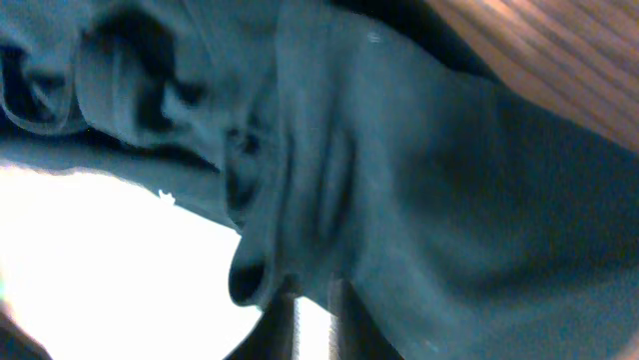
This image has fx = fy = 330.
Of the spot at pixel 536,174 and the spot at pixel 370,247, the one in front from the camera's view is the spot at pixel 536,174.
Straight-line distance, the spot at pixel 536,174 to the spot at pixel 370,247: 2.9 inches.
The camera is separated from the spot at pixel 36,217 by 10.5 inches.
Taking depth into account, the spot at pixel 467,35 and the spot at pixel 405,111 are 2.2 inches apart.
The spot at pixel 174,55 is at a depth of 6.0 inches.
Measured point to point, the spot at pixel 599,56 and the spot at pixel 174,55 are 7.3 inches apart.
